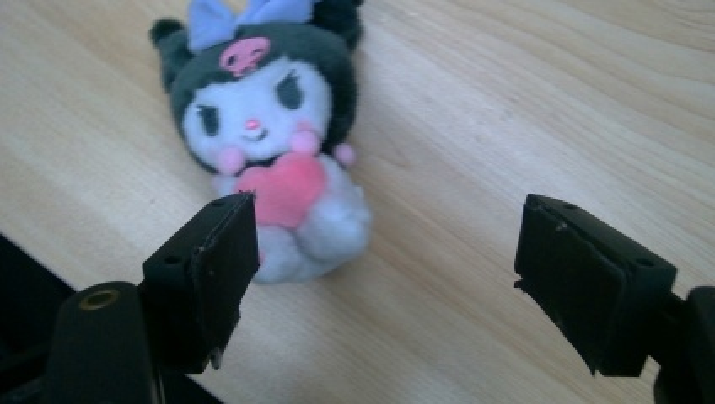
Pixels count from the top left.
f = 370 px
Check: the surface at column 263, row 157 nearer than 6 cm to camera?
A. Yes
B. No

B

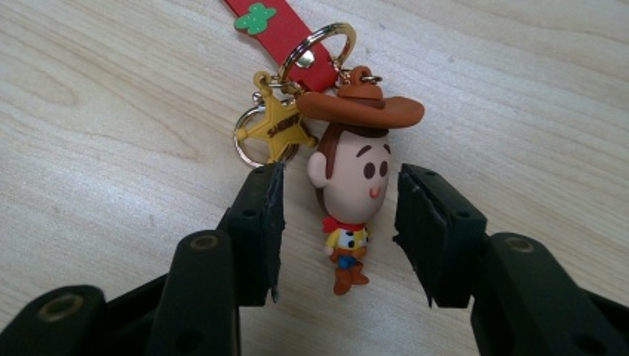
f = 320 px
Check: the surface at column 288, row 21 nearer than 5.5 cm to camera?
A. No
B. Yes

A

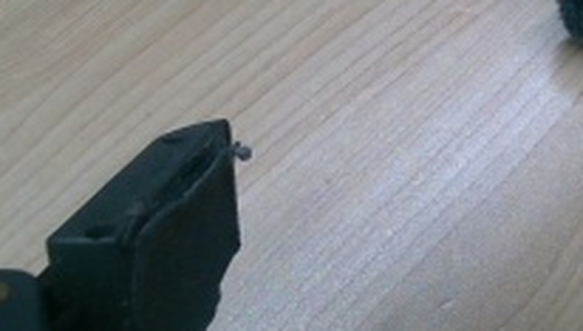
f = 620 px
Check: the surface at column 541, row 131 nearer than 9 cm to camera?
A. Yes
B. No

B

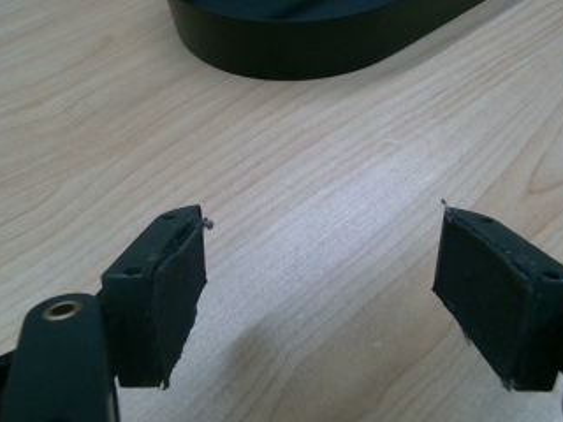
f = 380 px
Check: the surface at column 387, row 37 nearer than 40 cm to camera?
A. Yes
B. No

A

